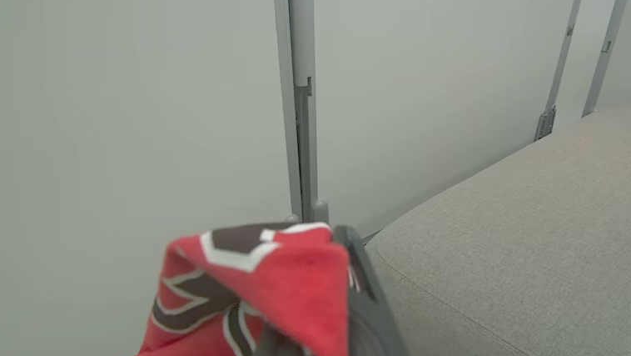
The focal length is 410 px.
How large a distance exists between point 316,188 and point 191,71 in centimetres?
34.7

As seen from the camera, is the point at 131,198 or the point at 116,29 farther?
the point at 131,198

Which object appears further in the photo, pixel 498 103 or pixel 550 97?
pixel 550 97

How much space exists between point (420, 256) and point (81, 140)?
45.4cm

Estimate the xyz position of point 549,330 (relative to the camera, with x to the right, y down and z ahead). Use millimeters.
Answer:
(240, 155, 391)

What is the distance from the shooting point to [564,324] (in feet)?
1.280

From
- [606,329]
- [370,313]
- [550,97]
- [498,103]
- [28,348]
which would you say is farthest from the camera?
[550,97]

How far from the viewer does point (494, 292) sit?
0.444m

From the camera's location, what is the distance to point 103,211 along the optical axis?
57.4 cm

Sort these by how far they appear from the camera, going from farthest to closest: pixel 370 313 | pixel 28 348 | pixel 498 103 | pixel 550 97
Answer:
pixel 550 97 > pixel 498 103 > pixel 28 348 > pixel 370 313

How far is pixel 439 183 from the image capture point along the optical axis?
1.166 meters

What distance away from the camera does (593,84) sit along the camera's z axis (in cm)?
142.9

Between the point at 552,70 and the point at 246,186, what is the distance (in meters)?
1.229

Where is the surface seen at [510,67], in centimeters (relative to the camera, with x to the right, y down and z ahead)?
(57.5, -32.4, 119.1)

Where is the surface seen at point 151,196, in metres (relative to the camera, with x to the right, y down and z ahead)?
(-0.240, 0.028, 0.613)

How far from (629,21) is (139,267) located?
1534 mm

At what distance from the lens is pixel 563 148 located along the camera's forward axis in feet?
2.421

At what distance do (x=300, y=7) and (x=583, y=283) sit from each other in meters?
0.563

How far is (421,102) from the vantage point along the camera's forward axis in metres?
0.970

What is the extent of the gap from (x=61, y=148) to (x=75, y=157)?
0.77 inches

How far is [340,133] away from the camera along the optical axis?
32.69 inches

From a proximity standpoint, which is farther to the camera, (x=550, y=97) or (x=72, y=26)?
(x=550, y=97)

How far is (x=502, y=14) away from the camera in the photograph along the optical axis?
1.062 meters
